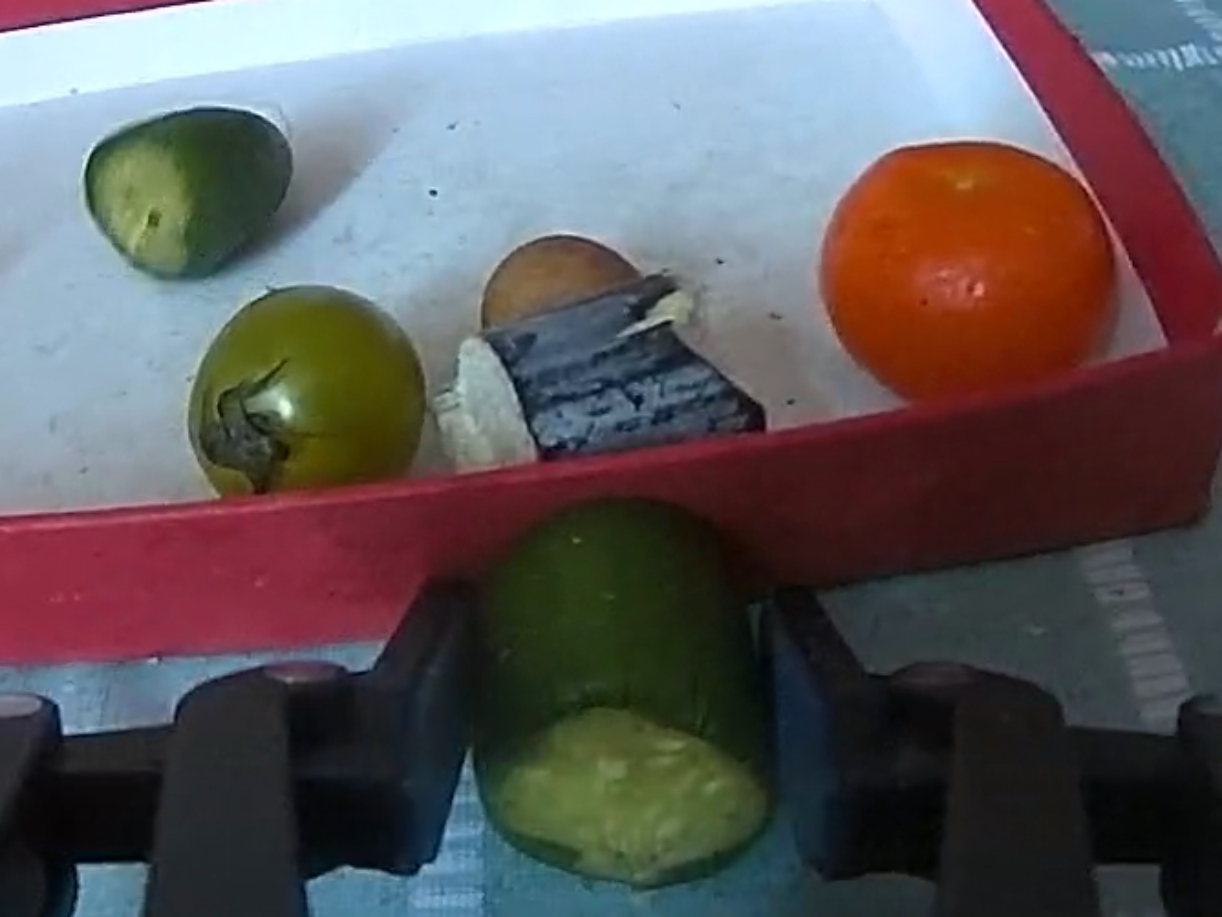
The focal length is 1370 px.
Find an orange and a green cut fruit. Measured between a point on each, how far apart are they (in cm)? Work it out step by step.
Orange: at (970, 268), depth: about 18.9 cm
Green cut fruit: at (624, 722), depth: about 13.5 cm
Gap in the image plane: about 6.8 cm
Depth gap = 18.9 - 13.5 = 5.4 cm
Total distance = sqrt(gap in the image plane^2 + depth gap^2) = sqrt(6.8^2 + 5.4^2) = 8.7 cm
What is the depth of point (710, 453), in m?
0.15
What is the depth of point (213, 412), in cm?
17.6
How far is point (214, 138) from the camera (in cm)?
23.9
